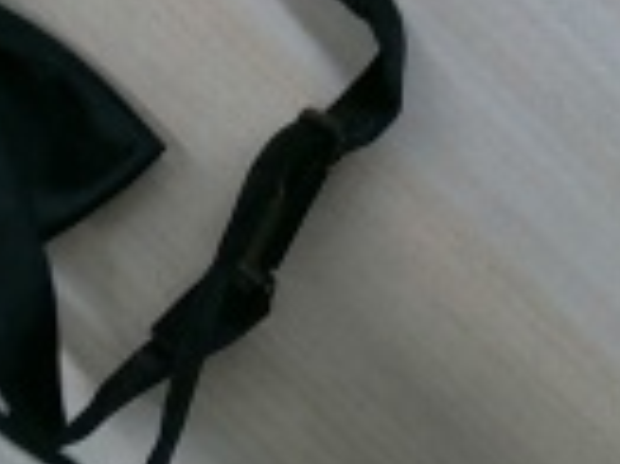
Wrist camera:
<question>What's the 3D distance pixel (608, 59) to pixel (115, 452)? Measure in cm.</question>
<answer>approximately 9.4 centimetres</answer>
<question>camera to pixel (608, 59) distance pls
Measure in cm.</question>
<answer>approximately 15.6 centimetres</answer>
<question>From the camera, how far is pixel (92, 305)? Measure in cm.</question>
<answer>approximately 15.3 centimetres</answer>
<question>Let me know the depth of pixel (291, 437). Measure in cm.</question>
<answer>approximately 15.3 centimetres</answer>
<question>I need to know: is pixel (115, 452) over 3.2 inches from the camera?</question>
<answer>yes</answer>
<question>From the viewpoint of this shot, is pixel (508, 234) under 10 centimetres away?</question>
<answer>no</answer>
